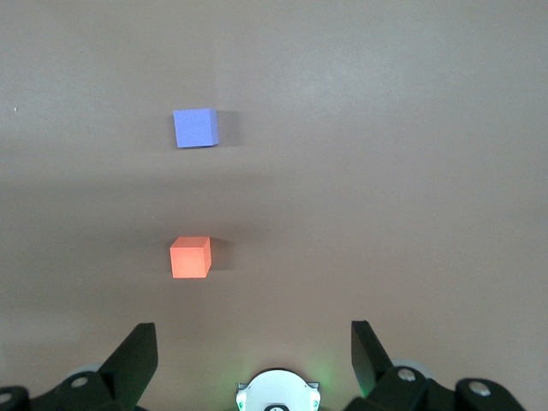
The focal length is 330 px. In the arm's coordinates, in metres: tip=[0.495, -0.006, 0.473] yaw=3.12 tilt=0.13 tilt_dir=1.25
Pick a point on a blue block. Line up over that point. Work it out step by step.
Blue block: at (197, 130)
Going straight down, the gripper lands at: (277, 178)
Offset right in the image: about -0.130 m
Offset up in the image: about 0.090 m
Image right, in the arm's axes = (cos(yaw), sin(yaw)) = (cos(3.12), sin(3.12)) = (-1.000, 0.022)
Image up, in the arm's axes = (-sin(yaw), cos(yaw)) = (-0.022, -1.000)
Move = offset right * image right + offset up * image up = -0.130 * (-1.000, 0.022) + 0.090 * (-0.022, -1.000) = (0.128, -0.093) m
New position = tip + move = (0.495, -0.006) + (0.128, -0.093) = (0.623, -0.099) m
Length of the move = sqrt(0.128^2 + (-0.093)^2) = 0.158 m
Lined up to begin with (within 0.02 m)? 0.158 >= 0.02, so no
